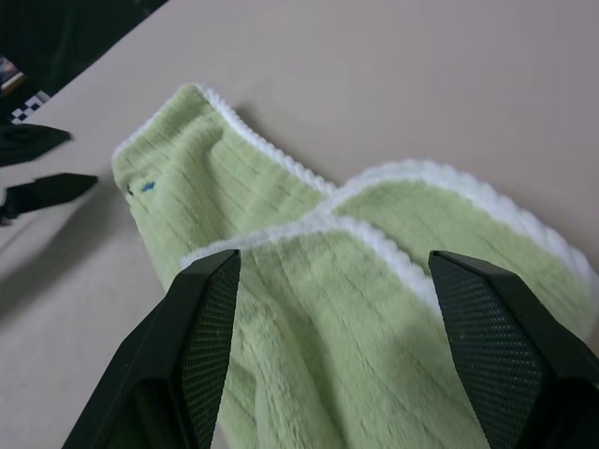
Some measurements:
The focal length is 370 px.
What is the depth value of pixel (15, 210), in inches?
Maybe 11.1 in.

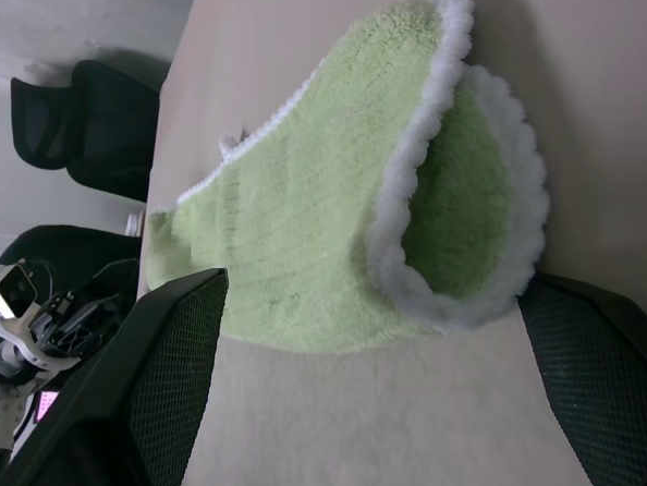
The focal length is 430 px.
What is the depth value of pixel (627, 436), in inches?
Maybe 2.5 in.

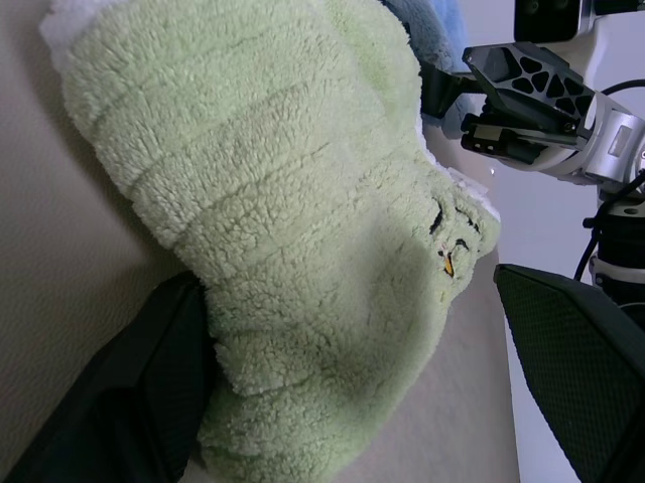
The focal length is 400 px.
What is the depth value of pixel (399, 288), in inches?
Maybe 4.1 in.

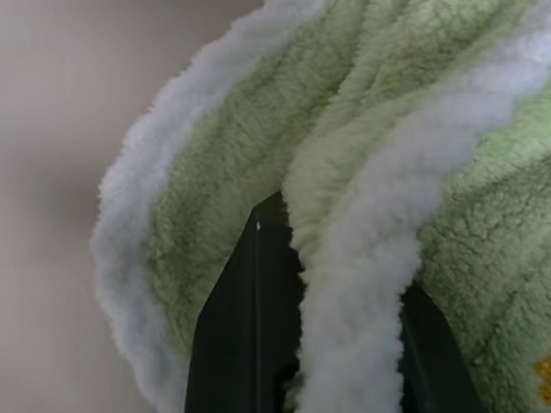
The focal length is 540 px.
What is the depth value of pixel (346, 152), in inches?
Maybe 3.0 in.

